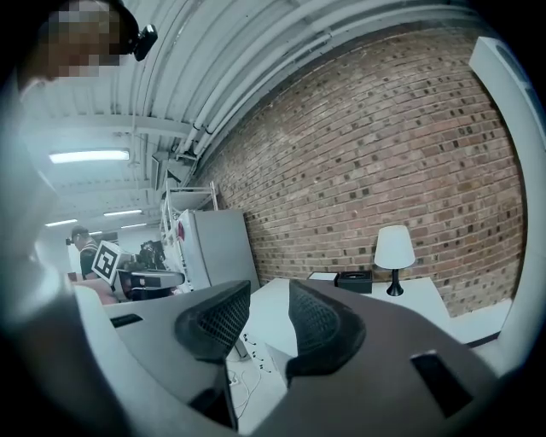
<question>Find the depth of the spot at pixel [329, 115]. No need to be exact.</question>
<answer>71 cm</answer>
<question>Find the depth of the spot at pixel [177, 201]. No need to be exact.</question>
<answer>149 cm</answer>
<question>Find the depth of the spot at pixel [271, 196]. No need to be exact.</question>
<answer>112 cm</answer>
